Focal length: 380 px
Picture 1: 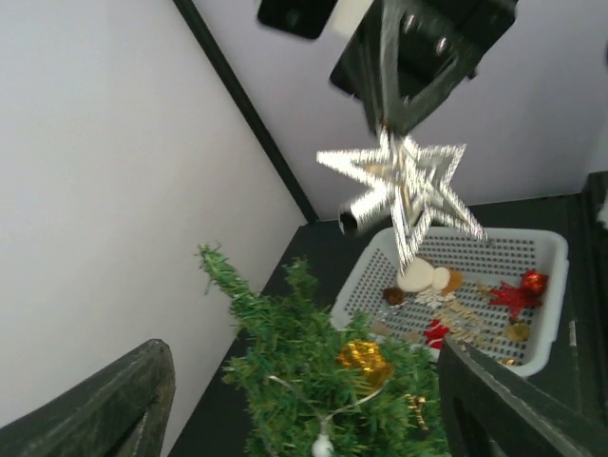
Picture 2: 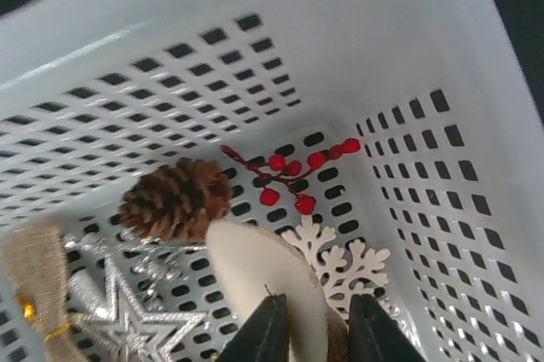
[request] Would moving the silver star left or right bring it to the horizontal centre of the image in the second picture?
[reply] right
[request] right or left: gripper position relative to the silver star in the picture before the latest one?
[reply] left
